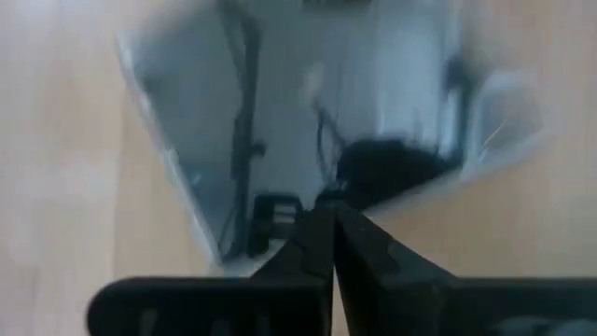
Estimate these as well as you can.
Quick one: depth of the point at (512, 40)? Roughly is fine.
Answer:
About 0.12 m from the camera.
Quick one: depth of the point at (79, 178)? Roughly is fine.
Answer:
About 0.16 m from the camera.
Quick one: depth of the point at (281, 23)? Roughly is fine.
Answer:
About 0.12 m from the camera.
Quick one: depth of the point at (356, 226)? Roughly is fine.
Answer:
About 0.08 m from the camera.
